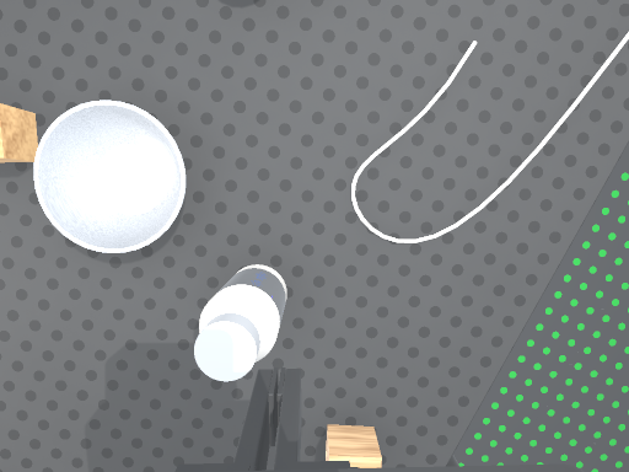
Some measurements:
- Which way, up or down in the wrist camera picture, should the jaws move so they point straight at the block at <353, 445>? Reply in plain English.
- In the camera picture, the jaws need to travel toward the block at <353, 445> by going down.
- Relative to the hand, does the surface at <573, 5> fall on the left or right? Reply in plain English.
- With respect to the fingers, the surface at <573, 5> is located on the right.
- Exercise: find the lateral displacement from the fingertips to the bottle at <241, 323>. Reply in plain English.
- The lateral offset of the bottle at <241, 323> from the gripper fingertips is 0.023 metres to the left.
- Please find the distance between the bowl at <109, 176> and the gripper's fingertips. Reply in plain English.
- Distance from the fingertips to the bowl at <109, 176>: 0.228 metres.
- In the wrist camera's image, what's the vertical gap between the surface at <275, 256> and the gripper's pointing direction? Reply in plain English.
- To line the gripper up with the surface at <275, 256> in its own frame, it must move 0.011 metres up.
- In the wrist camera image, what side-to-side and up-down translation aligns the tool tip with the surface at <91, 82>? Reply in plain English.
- To point right at the surface at <91, 82>, I need to shift 0.146 metres to the left and 0.137 metres up.
